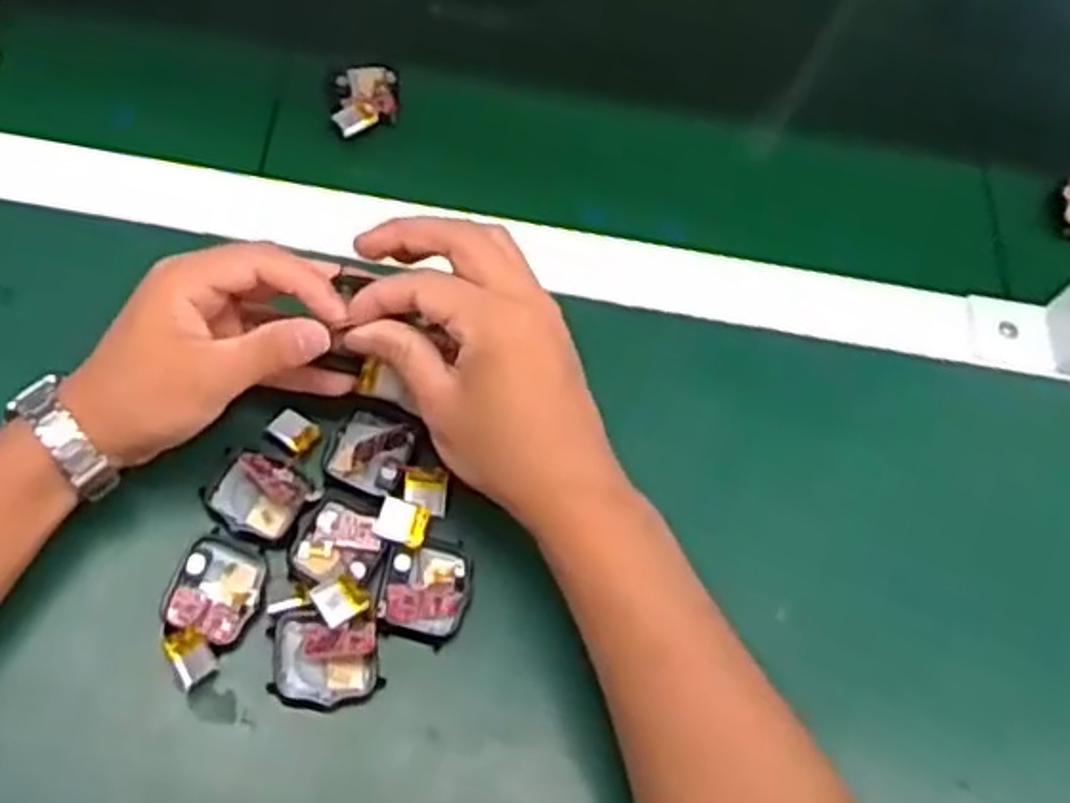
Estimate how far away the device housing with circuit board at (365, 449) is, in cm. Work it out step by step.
Edge pixels: (387, 416), (354, 490)
Physical size ≈ 3.8 cm
Apparent size = √((387 − 354)² + (490 − 416)²) = 81 px
Focal length ≈ 1080 px
Distance = focal length × physical size ÷ apparent size = 1080 × 3.8 ÷ 81 = 50.7 cm
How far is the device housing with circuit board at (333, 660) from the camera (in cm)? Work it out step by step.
Edge pixels: (272, 660), (379, 660)
Physical size ≈ 4.5 cm
Apparent size = 379 − 272 = 107 px
Distance = focal length × physical size ÷ apparent size = 1080 × 4.5 ÷ 107 = 45.4 cm
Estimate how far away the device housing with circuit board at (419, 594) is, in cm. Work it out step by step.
Edge pixels: (436, 540), (436, 648)
Physical size ≈ 4.8 cm
Apparent size = 648 − 540 = 108 px
Distance = focal length × physical size ÷ apparent size = 1080 × 4.8 ÷ 108 = 48.0 cm
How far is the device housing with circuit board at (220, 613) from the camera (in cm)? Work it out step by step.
Edge pixels: (257, 550), (174, 675)
Physical size ≈ 6.4 cm
Apparent size = √((257 − 174)² + (675 − 550)²) = 150 px
Distance = focal length × physical size ÷ apparent size = 1080 × 6.4 ÷ 150 = 46.1 cm
